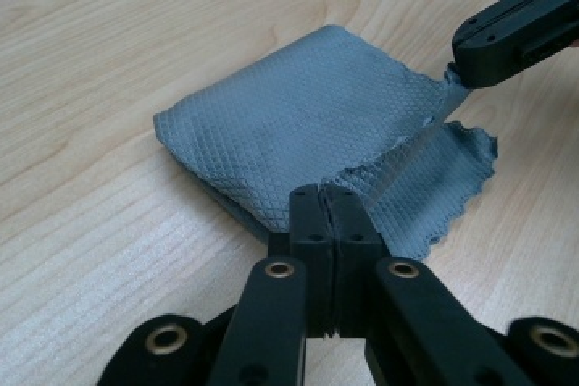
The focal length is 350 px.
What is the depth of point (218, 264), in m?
0.134
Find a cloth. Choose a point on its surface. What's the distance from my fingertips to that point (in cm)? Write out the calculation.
Where the fingertips would meet: pixel (315, 217), depth ≈ 11.4 cm
Cloth: pixel (324, 117), depth ≈ 14.8 cm
Forward = object depth - fingertip depth = 14.8 - 11.4 = 3.4 cm
Right of the fingertips ≈ 0.7 cm
Down from the fingertips ≈ -4.0 cm
Total distance = √(forward² + right² + down²) = √(3.4² + 0.7² + (-4.0)²) = 5.3 cm
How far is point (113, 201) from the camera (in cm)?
14.0
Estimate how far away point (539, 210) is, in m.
0.170
